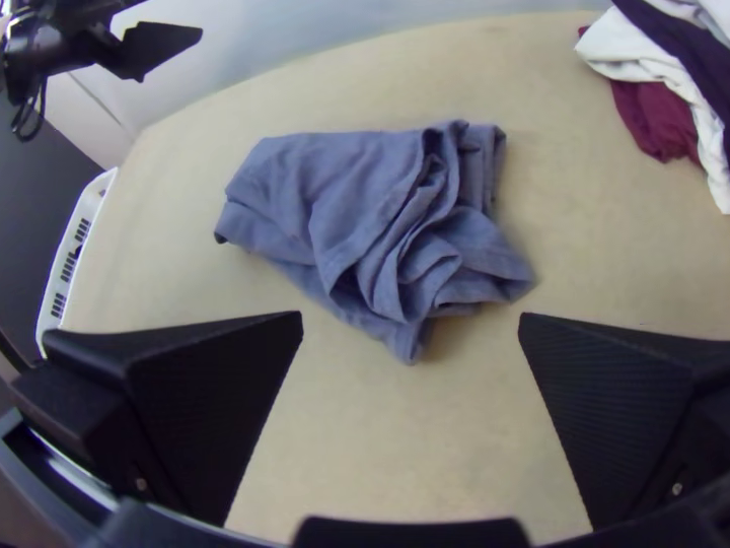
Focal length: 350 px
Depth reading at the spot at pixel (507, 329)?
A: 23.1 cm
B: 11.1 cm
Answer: A
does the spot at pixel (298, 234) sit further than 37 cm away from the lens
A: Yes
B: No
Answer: B
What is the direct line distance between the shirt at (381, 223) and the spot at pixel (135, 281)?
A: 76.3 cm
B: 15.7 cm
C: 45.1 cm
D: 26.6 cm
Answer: C
